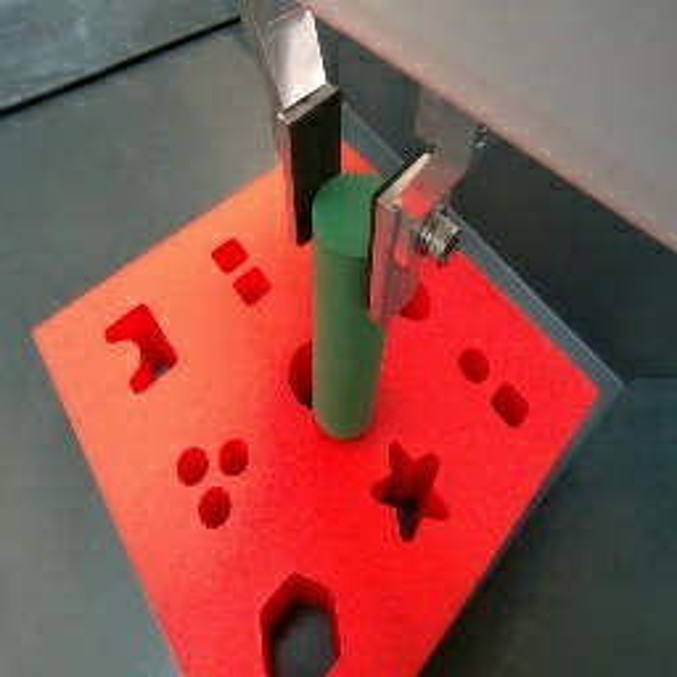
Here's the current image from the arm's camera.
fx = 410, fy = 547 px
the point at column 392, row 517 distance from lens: 7.7 inches.
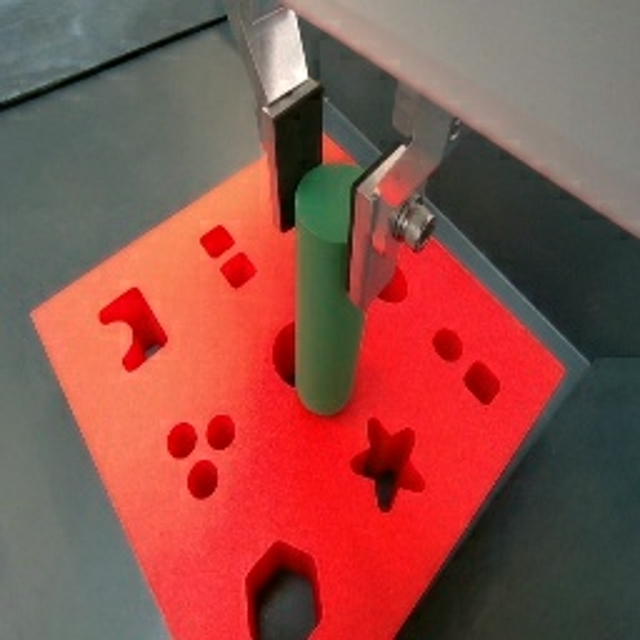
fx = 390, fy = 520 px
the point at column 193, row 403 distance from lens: 8.3 inches.
